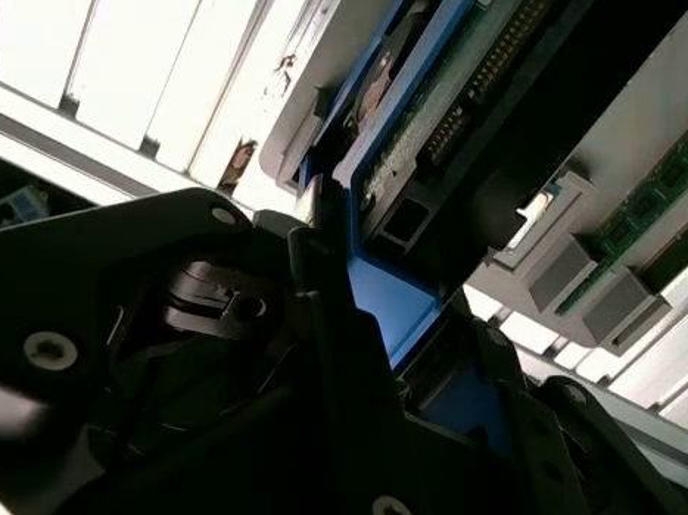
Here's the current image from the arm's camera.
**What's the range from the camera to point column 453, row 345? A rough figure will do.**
13 centimetres

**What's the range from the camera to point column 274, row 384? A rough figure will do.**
9 centimetres

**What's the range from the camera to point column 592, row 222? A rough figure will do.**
28 centimetres

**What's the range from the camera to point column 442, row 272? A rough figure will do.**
13 centimetres

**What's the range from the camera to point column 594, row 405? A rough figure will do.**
12 centimetres

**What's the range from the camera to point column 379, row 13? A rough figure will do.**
24 centimetres

